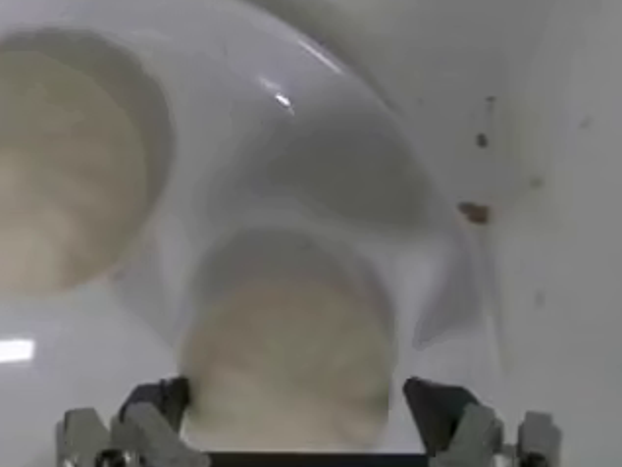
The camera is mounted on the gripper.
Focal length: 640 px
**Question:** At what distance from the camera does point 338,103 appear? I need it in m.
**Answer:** Estimated at 0.234 m.

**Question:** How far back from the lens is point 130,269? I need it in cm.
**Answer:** Point 130,269 sits about 23.4 cm away.

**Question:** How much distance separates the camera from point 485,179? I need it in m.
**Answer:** Close to 0.272 m.

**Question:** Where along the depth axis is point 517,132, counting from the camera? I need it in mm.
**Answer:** Maybe 274 mm.

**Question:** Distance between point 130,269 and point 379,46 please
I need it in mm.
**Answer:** My estimate is 131 mm.

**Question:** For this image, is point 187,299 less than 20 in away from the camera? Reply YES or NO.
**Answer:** YES

